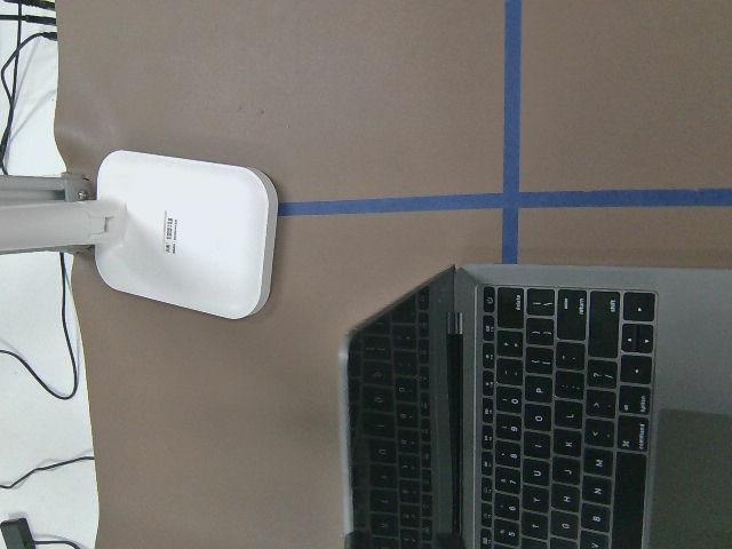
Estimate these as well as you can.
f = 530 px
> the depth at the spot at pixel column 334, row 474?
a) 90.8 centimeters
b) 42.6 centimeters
b) 42.6 centimeters
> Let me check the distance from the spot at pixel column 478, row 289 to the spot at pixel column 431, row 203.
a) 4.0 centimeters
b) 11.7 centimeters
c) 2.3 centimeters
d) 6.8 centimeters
d) 6.8 centimeters
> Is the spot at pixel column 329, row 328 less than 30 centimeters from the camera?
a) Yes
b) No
b) No
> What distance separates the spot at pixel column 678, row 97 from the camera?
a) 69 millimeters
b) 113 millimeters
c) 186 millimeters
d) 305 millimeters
d) 305 millimeters
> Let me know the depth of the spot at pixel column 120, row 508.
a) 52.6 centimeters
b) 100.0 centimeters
a) 52.6 centimeters
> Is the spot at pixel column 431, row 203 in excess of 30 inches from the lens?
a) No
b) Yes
a) No
